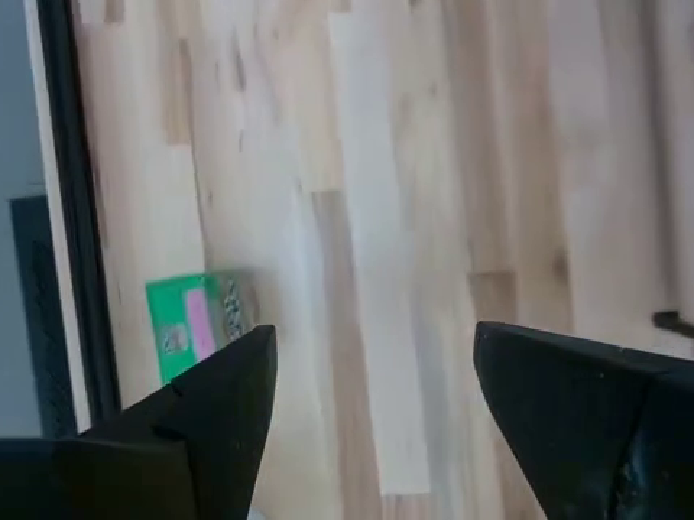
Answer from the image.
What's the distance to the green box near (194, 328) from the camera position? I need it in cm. Approximately 29.1 centimetres
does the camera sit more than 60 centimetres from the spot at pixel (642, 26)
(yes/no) No
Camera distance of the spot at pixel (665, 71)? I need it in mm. Approximately 347 millimetres
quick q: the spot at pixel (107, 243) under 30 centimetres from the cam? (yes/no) No
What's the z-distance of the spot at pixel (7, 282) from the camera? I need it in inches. Approximately 55.3 inches
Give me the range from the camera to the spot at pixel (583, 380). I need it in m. Approximately 0.071 metres
